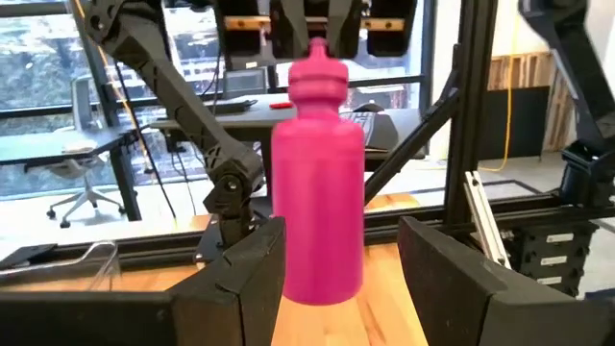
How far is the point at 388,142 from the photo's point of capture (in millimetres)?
758

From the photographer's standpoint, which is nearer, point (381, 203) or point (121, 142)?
point (381, 203)

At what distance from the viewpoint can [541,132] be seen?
248.7 centimetres

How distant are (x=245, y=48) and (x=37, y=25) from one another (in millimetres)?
3264

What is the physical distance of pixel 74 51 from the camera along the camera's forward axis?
259.8cm

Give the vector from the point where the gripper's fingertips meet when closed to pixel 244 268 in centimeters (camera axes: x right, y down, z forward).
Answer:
(-2.5, 0.1, -4.1)

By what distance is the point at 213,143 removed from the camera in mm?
445

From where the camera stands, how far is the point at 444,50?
2.353m

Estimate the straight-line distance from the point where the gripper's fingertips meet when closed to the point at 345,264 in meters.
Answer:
0.132

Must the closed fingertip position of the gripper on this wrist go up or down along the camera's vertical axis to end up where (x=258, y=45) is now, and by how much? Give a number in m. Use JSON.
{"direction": "up", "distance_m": 0.150}

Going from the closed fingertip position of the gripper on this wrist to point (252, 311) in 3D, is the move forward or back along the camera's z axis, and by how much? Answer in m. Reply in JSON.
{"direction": "back", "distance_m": 0.041}

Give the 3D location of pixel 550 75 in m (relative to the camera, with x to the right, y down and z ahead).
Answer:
(1.770, -0.743, 2.275)

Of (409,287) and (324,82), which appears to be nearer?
(409,287)

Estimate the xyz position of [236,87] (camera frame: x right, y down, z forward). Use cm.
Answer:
(-54.5, -65.1, 229.7)

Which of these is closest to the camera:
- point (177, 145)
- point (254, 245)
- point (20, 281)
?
point (254, 245)

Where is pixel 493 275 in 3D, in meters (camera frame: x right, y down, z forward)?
(0.038, 0.021, 0.065)

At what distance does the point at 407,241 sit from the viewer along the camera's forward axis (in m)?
0.095

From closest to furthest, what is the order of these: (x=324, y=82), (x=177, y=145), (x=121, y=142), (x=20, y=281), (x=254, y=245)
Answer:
1. (x=254, y=245)
2. (x=324, y=82)
3. (x=20, y=281)
4. (x=177, y=145)
5. (x=121, y=142)

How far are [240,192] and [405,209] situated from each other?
11.18 inches

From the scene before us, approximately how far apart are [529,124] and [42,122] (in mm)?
4107

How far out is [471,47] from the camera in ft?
1.322

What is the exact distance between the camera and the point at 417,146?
0.455m

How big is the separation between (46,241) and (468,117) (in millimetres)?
709

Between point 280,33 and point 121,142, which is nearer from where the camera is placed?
point 280,33

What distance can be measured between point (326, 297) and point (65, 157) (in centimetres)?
162.4

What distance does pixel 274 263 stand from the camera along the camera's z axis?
0.085 m

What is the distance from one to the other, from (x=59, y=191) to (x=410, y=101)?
3.197 m
